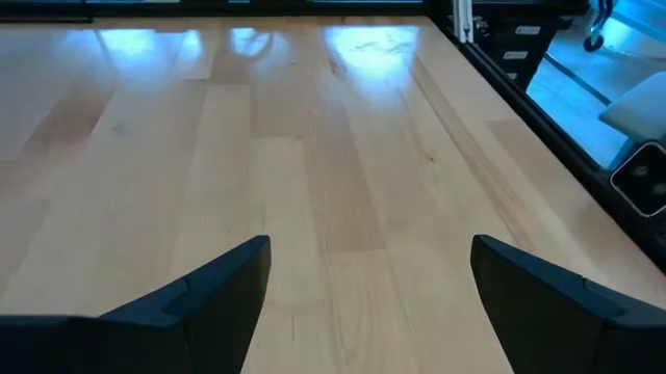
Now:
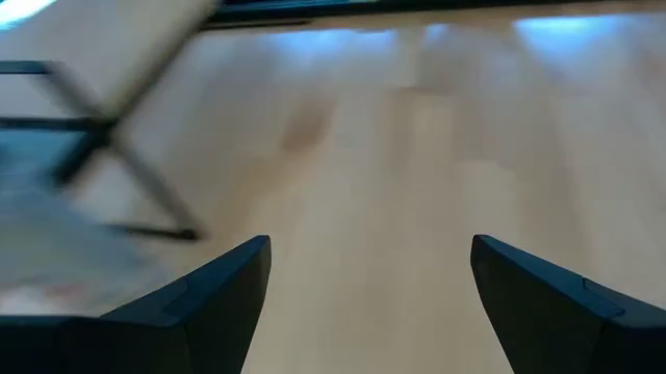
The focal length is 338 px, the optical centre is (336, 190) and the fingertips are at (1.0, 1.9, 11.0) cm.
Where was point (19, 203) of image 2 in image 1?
out of view
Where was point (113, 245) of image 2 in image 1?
out of view
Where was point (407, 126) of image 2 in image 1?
[198, 113]
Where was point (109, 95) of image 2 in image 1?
out of view
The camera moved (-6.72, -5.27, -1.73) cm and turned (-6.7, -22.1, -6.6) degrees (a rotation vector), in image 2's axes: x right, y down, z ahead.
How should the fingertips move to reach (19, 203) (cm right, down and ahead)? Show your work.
Same point in image 1: out of view, so can't triangulate
Estimated depth ≈ 17.5 cm
Right of the camera ≈ -16.6 cm
Down from the camera ≈ 0.7 cm
Offset = (right, down, depth) - fingertips = (-16.6, 0.7, 17.5) - (1.0, 1.9, 11.0) = (-17.6, -1.2, 6.5) cm
Between the fingers? no
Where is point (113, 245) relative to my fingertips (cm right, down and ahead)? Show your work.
Same point in image 1: out of view, so can't triangulate
Estimated depth ≈ 23.3 cm
Right of the camera = (x - centre x) · depth / focal length = (113 - 336) · 23.3 / 338 = -15.4 cm
Down from the camera = (y - centre y) · depth / focal length = (245 - 190) · 23.3 / 338 = 3.8 cm
Offset = (right, down, depth) - fingertips = (-15.4, 3.8, 23.3) - (1.0, 1.9, 11.0) = (-16.4, 1.9, 12.3) cm
Between the fingers? no
